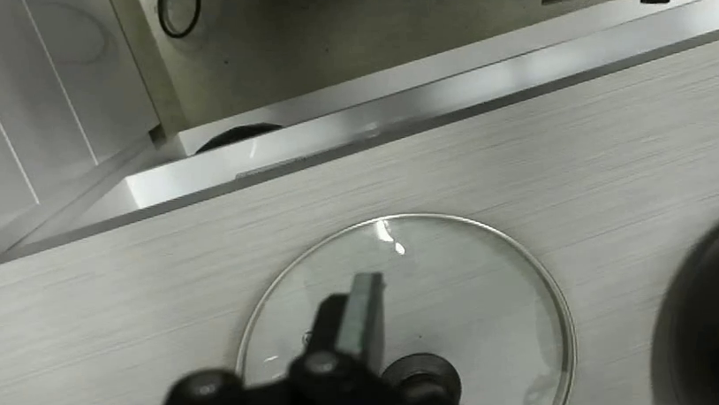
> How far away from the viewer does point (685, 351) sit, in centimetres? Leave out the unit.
45.8
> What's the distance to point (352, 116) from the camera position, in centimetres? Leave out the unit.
87.5
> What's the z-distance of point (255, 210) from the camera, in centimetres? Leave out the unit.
45.1
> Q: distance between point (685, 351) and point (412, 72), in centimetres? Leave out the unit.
80.7
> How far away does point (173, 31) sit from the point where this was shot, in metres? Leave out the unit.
1.397
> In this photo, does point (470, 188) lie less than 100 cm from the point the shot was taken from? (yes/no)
yes
